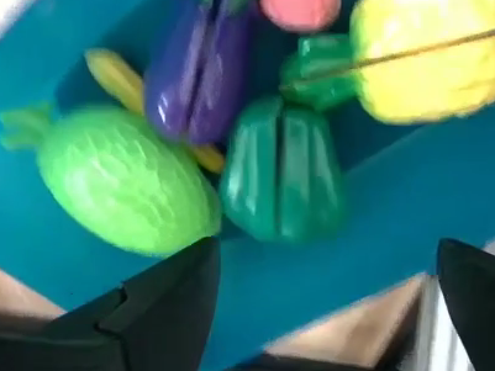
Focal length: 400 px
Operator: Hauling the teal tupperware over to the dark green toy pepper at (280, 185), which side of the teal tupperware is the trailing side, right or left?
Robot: right
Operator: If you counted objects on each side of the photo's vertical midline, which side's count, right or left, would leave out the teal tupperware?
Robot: left
